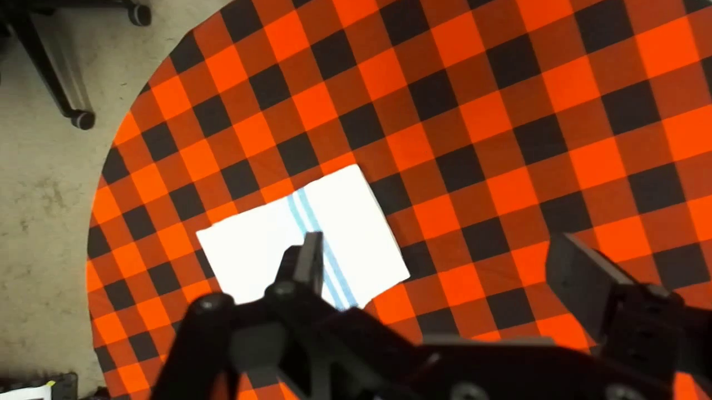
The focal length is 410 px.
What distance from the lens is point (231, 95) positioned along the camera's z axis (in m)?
0.474

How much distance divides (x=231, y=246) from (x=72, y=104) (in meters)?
1.286

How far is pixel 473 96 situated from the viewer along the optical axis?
0.413m

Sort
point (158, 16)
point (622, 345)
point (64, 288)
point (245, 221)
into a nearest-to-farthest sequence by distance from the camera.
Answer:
point (622, 345) → point (245, 221) → point (158, 16) → point (64, 288)

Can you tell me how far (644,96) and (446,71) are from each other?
0.183 m

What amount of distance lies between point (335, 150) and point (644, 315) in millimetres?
381

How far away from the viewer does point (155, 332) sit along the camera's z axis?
1.869ft

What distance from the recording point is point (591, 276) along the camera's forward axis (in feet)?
0.432

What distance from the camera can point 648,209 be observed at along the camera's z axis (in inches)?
15.61

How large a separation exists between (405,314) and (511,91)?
27.1 cm

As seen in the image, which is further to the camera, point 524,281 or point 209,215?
point 209,215

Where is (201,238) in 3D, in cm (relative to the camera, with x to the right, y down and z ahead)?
(-19.7, 4.9, 52.1)

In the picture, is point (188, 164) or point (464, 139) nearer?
point (464, 139)

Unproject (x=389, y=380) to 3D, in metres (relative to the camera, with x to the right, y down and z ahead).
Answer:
(0.006, 0.034, 0.078)

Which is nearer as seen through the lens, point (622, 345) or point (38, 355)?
point (622, 345)

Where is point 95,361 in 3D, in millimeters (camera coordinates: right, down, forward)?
(-1044, 648, 1641)

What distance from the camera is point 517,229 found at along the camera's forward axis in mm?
429

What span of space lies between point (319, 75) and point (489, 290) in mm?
301

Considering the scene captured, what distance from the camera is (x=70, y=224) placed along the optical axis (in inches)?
60.11

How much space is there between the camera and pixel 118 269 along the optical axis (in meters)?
0.562

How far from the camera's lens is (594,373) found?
7.9 cm

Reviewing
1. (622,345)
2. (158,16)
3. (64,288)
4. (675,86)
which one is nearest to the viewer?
(622,345)

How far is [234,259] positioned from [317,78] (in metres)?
0.247
